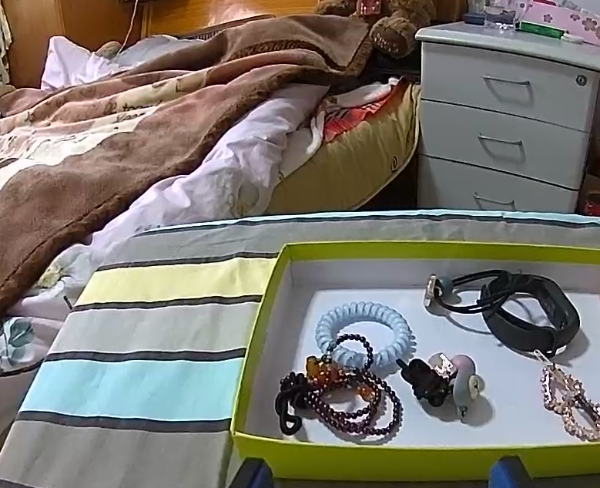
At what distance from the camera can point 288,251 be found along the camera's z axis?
0.305 metres

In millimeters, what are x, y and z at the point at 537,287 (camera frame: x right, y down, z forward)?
(151, 23, 276)

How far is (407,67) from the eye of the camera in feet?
3.567

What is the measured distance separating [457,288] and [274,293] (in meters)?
0.120

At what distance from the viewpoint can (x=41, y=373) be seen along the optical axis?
0.280 m

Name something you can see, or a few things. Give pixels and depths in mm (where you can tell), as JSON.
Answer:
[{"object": "bobble tie", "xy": [456, 385]}, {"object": "lime-green box", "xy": [464, 459], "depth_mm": 169}, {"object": "blue coil hair tie", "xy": [363, 331]}, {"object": "black band", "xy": [533, 308]}, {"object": "rhinestone clip", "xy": [575, 405], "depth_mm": 204}, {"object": "brown blanket", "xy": [40, 162]}]

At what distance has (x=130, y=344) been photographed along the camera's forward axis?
0.293m

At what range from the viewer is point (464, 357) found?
0.225 m

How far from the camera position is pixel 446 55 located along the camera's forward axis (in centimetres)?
93.8

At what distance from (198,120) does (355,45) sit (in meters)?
0.469

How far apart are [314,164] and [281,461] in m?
0.717

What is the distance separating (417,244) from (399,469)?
0.152 meters

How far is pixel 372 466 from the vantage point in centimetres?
18.0

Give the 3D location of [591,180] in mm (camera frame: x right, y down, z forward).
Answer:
(708, -191, 1017)

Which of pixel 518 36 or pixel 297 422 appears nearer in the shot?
pixel 297 422

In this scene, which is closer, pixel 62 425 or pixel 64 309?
pixel 62 425

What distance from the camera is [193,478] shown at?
0.203 metres
